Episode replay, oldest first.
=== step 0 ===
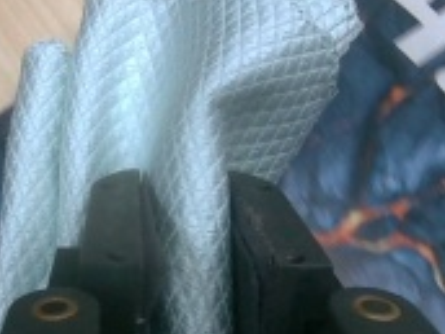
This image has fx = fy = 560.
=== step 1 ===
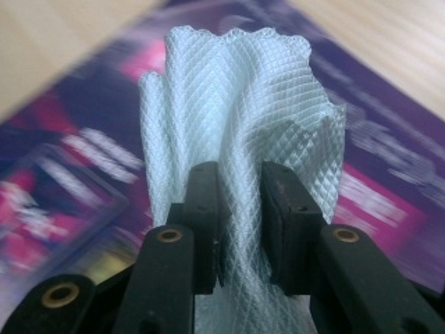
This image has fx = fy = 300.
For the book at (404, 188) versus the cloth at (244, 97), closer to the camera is the cloth.
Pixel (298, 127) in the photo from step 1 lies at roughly 9.8 cm from the camera.
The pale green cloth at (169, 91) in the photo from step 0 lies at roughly 9.8 cm from the camera.
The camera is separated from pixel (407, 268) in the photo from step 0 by 11.7 cm.
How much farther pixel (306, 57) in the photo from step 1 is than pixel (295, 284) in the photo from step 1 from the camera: 3.6 cm.
